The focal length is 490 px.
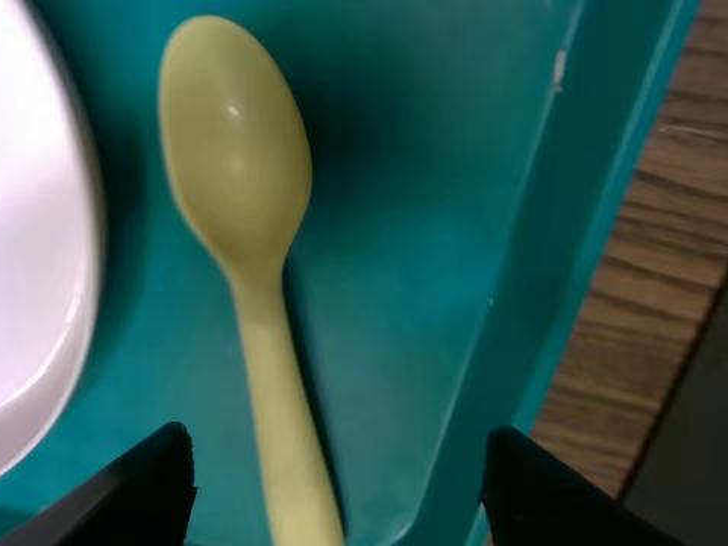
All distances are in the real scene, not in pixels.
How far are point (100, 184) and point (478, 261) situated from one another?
0.096 meters

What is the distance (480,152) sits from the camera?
0.383 ft

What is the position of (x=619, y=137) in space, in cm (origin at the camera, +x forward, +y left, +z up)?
(10.2, -5.2, 2.8)

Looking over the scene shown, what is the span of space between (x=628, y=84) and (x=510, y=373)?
0.070 m

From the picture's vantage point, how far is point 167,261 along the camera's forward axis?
0.126 metres

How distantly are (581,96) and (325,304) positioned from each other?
0.077m

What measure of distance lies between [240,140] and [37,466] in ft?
0.417

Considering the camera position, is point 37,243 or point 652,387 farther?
point 652,387

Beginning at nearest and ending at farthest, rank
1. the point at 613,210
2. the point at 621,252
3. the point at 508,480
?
1. the point at 508,480
2. the point at 613,210
3. the point at 621,252

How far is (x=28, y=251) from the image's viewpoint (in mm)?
119

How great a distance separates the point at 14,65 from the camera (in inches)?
4.15

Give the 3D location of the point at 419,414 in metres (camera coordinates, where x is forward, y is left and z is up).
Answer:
(0.140, -0.015, -0.040)

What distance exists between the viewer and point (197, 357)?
0.135 m

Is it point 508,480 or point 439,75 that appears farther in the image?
point 439,75

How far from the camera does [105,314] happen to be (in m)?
0.131

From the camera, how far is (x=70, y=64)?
110 mm

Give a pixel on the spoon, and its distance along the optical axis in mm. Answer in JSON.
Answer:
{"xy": [241, 181], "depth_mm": 104}

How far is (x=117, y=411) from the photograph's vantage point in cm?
14.1
